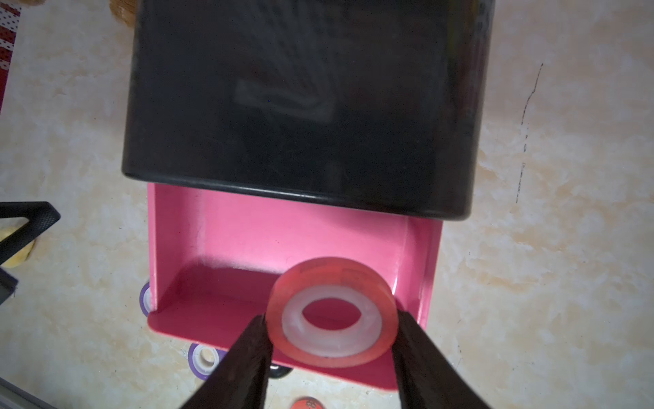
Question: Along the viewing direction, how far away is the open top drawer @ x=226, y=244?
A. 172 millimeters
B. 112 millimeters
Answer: A

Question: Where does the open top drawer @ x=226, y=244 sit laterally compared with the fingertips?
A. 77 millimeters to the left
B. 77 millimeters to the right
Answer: A

